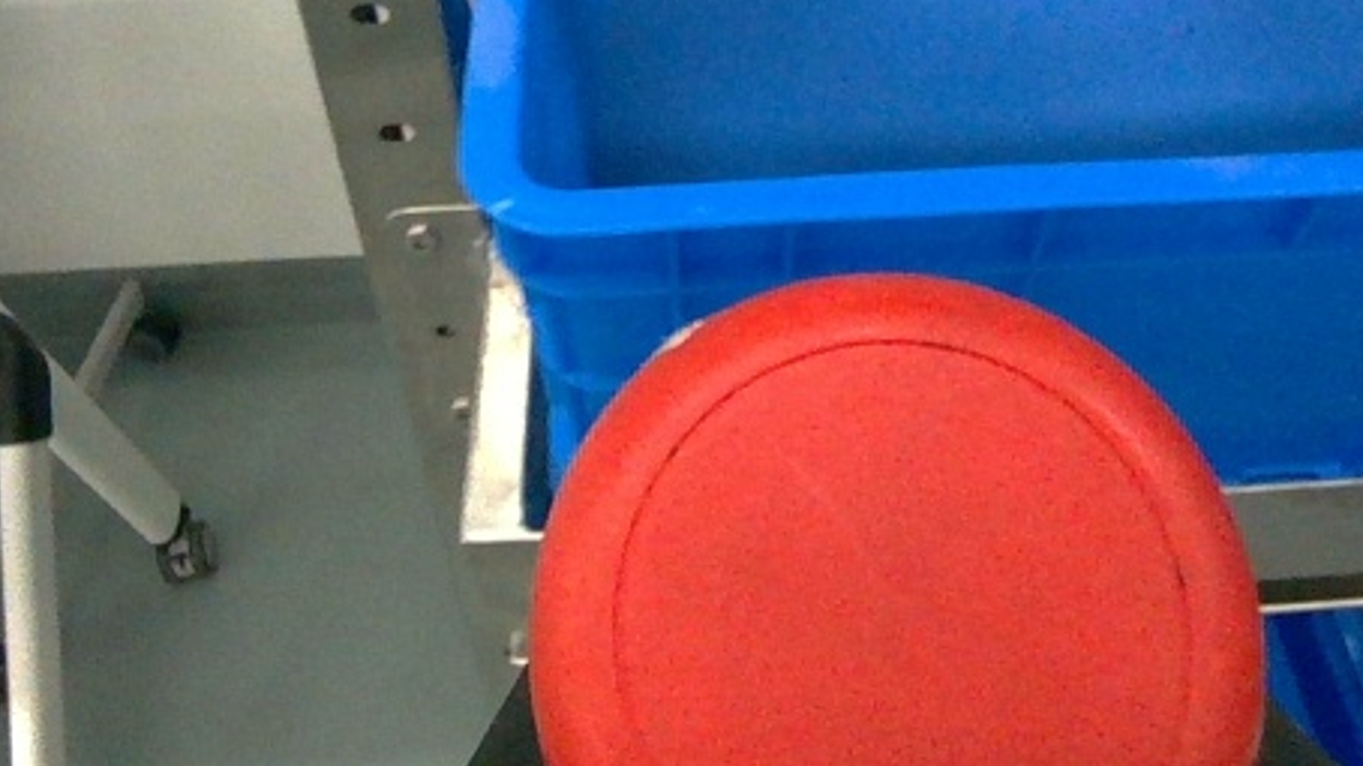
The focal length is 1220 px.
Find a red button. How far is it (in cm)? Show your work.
Pixel: (896, 611)
Endpoints: (532, 606), (1259, 606)
Apparent size = 1259 − 532 = 727 px
Real size ≈ 3.8 cm
Depth = focal length × real size ÷ apparent size = 1220 × 3.8 ÷ 727 = 6.4 cm
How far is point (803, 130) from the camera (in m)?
0.530
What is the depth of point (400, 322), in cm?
50.5
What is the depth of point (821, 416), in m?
0.066
